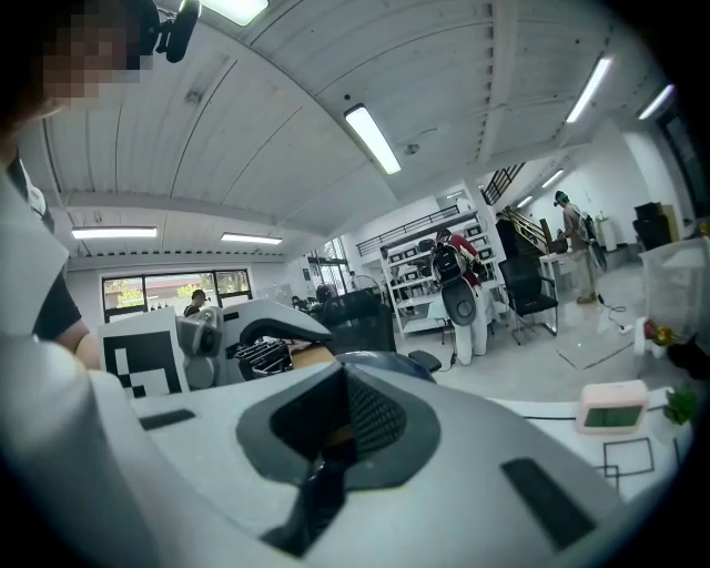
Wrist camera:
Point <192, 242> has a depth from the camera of 2.560 m.
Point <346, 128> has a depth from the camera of 1.420 m.
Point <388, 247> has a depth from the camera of 3.301 m.
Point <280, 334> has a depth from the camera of 0.174 m.
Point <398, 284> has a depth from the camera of 3.123 m.
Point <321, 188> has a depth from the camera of 2.446 m.
